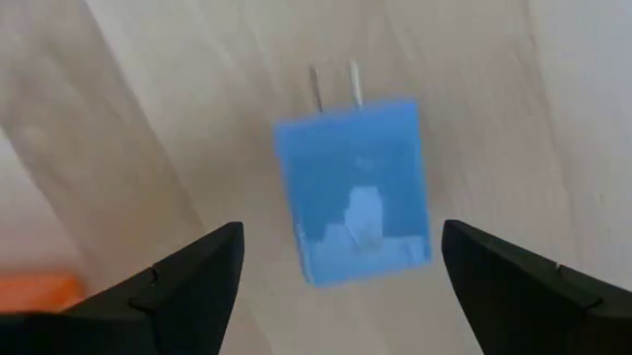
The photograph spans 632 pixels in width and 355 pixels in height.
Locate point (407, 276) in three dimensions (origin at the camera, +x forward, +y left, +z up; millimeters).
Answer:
(152, -39, -42)

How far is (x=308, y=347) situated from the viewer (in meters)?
0.156

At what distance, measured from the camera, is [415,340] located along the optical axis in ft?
0.523

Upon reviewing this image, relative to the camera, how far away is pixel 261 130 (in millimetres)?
133

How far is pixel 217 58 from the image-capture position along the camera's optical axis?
126mm

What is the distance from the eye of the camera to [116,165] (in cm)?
13.2

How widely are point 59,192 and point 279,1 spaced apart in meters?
0.108

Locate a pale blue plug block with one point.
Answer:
[358, 190]

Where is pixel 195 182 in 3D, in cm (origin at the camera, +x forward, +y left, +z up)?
(13.6, 4.6, -0.2)

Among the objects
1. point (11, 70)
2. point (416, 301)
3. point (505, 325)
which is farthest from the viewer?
point (416, 301)

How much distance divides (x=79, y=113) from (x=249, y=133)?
2.41 inches

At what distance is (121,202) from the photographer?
0.443 ft

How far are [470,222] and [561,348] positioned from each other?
89 mm

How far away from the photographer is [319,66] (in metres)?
0.130

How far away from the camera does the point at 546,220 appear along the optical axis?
0.497ft

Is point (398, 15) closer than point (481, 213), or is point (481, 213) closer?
point (398, 15)

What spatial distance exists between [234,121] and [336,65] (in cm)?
4.3

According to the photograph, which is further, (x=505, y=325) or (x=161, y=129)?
(x=161, y=129)
